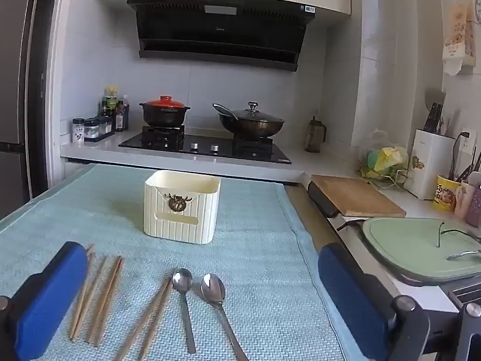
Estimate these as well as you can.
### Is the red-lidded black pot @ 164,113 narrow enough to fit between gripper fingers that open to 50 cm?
yep

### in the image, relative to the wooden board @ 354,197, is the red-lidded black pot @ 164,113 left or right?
left

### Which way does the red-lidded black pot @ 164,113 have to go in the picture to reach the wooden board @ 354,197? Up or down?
down

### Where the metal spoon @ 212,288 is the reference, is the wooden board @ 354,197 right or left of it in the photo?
right

